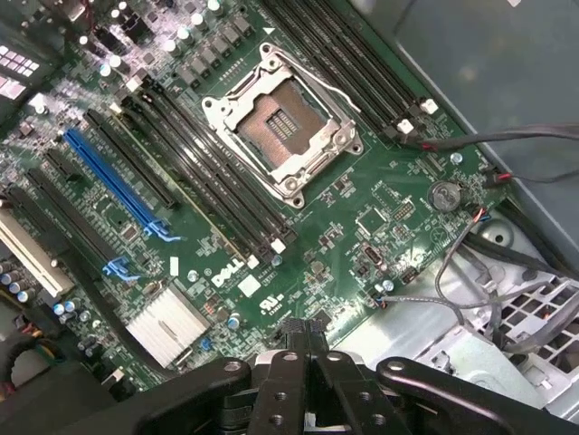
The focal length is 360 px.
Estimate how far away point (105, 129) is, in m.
0.25
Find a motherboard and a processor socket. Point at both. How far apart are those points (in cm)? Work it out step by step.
Motherboard: at (213, 181), depth ≈ 25.5 cm
Processor socket: at (280, 120), depth ≈ 25.1 cm
Difference in the image plane ≈ 6.4 cm
Depth difference = 25.5 - 25.1 = 0.4 cm
Straight-line distance = √(difference in the image plane² + depth difference²) = √(6.4² + 0.4²) = 6.4 cm
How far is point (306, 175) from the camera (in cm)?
24.8
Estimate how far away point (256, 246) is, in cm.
25.4
